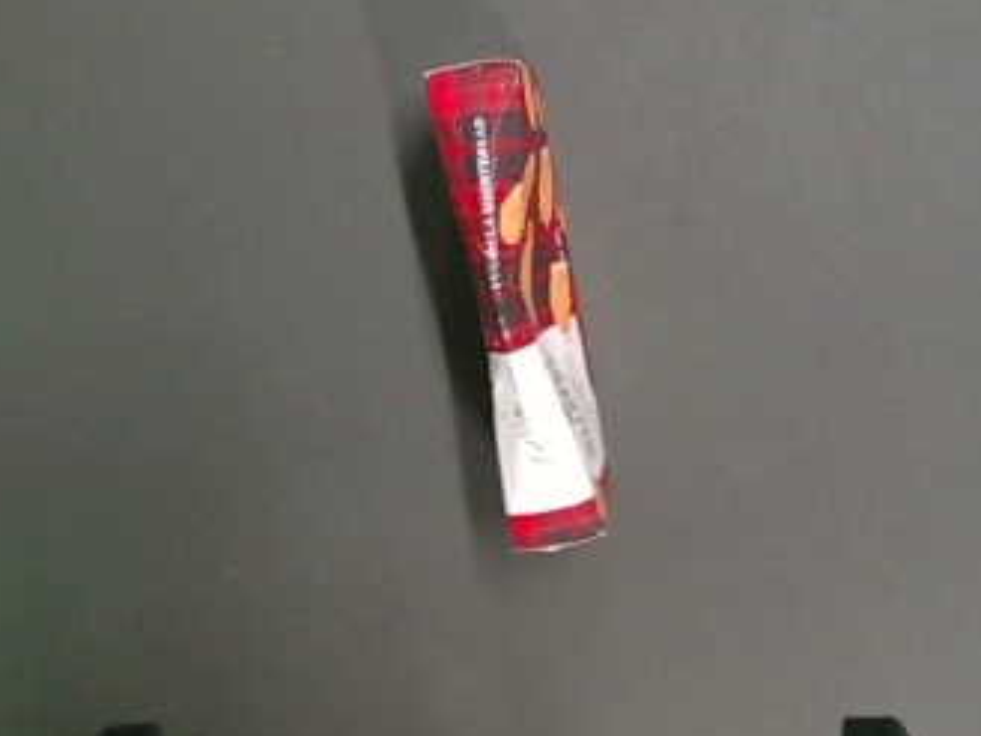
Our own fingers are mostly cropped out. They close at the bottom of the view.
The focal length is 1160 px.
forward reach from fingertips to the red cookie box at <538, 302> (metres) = 0.385
